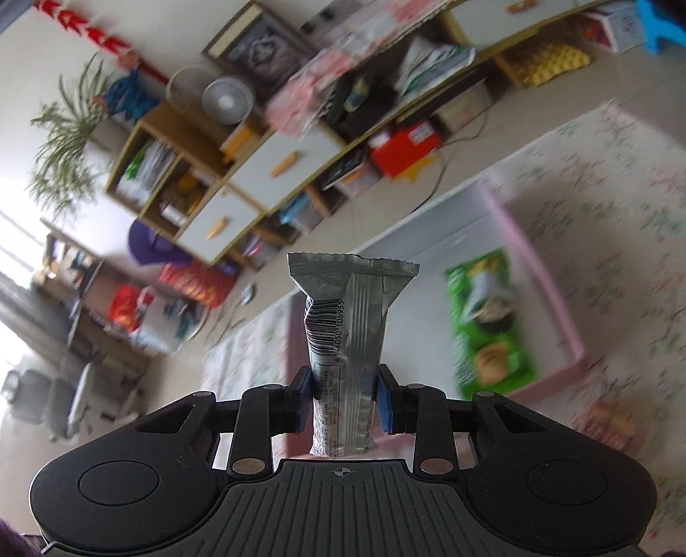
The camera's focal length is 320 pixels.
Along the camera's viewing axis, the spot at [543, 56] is 73.2 cm out.
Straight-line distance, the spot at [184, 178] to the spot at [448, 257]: 121.8 cm.
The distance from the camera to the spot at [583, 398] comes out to 16.5 cm.
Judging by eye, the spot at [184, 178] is 114.7 cm from the camera.
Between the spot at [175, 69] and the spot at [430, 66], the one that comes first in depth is the spot at [430, 66].
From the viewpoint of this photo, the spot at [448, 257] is 30.9 cm away.
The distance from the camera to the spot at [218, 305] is 154.7 cm.
